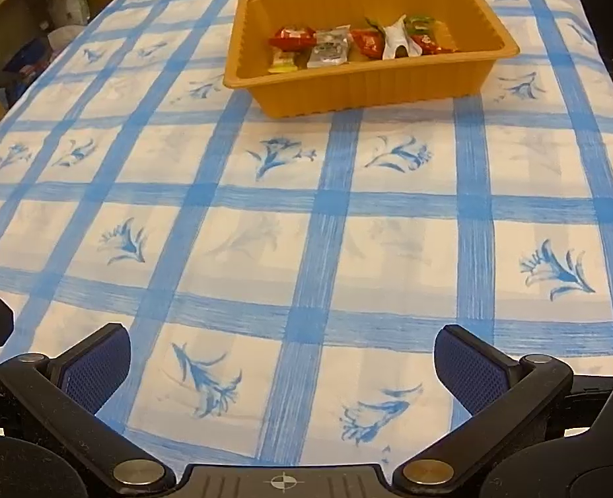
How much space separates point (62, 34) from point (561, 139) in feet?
4.503

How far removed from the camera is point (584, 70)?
460 mm

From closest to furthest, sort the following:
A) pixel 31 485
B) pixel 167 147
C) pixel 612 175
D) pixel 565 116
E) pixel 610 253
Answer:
pixel 31 485, pixel 610 253, pixel 612 175, pixel 565 116, pixel 167 147

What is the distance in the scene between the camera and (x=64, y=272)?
1.339 feet

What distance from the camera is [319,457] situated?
0.287 m

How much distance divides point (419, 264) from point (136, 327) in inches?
8.64

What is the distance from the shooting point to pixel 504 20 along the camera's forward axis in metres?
0.539

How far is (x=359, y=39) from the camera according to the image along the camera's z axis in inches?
20.37

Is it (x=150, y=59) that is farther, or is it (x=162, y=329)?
(x=150, y=59)

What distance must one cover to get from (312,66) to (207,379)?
0.339 meters

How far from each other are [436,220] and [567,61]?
0.926ft

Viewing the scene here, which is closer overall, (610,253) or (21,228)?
(610,253)

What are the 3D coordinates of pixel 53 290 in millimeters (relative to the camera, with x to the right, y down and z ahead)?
(-223, 40, 397)

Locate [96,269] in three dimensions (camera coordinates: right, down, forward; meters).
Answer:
(-0.183, 0.020, 0.404)

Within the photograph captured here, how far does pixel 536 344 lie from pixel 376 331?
11.2cm

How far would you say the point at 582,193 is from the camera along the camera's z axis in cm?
36.9

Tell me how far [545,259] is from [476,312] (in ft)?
0.235

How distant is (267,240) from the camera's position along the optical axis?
0.395m

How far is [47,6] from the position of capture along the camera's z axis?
53.04 inches

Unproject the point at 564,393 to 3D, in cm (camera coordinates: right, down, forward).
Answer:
(4.7, 2.7, 8.0)

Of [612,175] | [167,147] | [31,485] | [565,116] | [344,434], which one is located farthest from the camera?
[167,147]

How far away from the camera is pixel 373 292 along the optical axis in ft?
1.150

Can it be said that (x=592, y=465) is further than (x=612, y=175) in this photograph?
No
